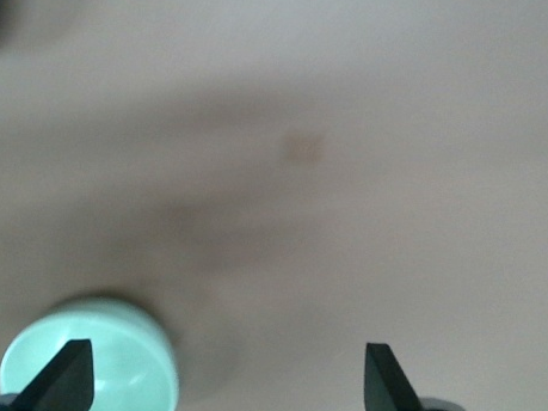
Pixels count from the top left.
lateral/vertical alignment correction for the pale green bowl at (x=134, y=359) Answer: Left 93 mm; down 109 mm.
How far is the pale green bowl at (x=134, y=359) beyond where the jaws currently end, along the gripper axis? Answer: 203 mm.
